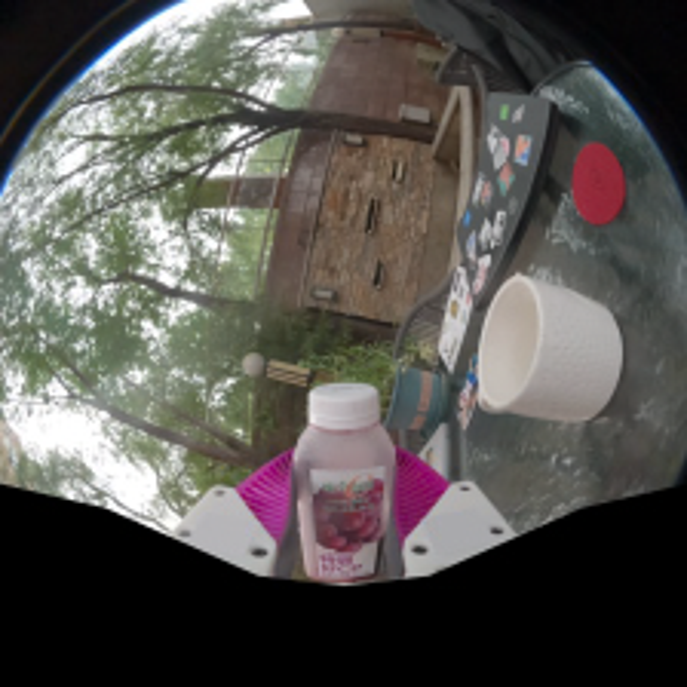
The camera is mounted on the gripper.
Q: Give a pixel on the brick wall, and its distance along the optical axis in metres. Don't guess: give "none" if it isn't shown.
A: (369, 222), 3.0 metres
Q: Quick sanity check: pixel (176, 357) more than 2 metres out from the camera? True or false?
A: true
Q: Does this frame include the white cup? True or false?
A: true
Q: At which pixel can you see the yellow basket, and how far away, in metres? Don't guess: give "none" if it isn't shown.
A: none
